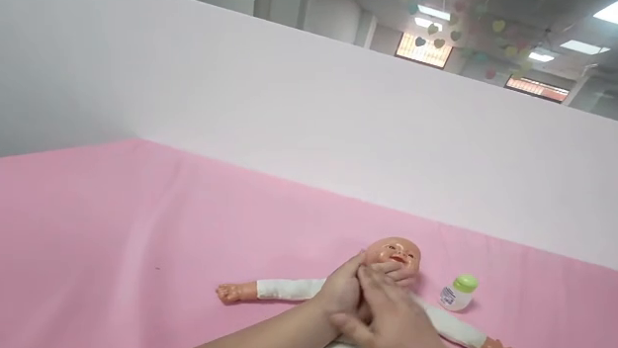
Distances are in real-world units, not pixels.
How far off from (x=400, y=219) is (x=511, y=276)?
36.5 centimetres

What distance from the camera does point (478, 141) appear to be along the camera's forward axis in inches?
30.92

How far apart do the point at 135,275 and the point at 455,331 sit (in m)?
0.517

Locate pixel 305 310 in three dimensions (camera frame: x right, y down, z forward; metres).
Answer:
(-0.008, 0.207, 0.335)

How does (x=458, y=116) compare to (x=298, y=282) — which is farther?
(x=458, y=116)

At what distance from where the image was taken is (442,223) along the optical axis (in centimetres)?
88.8

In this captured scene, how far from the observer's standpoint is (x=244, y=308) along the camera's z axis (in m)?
0.460

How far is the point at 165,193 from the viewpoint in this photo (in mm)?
816

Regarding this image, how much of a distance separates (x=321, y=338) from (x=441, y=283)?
378mm

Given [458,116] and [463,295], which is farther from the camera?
[458,116]

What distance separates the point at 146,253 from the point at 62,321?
0.166 m

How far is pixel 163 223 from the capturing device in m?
0.675

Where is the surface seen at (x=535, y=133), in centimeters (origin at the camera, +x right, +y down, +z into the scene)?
(57.2, -14.5, 73.0)

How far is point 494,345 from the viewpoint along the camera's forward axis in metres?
0.385

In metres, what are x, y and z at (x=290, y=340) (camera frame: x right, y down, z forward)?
(-0.025, 0.238, 0.306)

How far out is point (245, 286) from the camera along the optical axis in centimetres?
47.6

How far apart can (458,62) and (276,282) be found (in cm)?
882.8

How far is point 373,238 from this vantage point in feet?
2.369

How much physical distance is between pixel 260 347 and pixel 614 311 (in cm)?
81.5

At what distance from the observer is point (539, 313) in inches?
19.38
